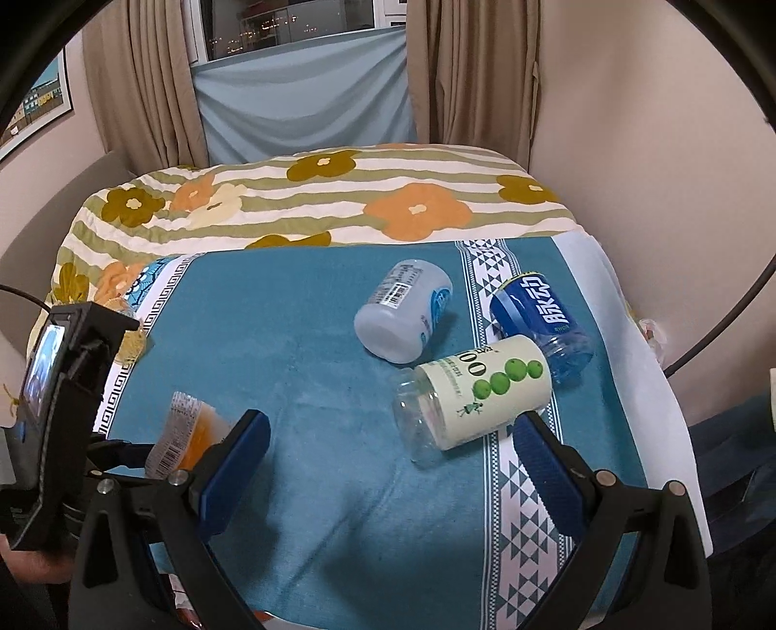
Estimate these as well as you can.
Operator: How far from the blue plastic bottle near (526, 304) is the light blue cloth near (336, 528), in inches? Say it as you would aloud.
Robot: Nine inches
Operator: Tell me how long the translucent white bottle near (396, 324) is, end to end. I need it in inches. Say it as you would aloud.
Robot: Four inches
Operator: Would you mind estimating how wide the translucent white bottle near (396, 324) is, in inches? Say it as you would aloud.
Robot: Two inches
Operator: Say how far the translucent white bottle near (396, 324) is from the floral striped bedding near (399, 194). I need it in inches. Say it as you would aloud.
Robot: Twenty-seven inches
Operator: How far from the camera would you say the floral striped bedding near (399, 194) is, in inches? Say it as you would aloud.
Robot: Thirty-one inches
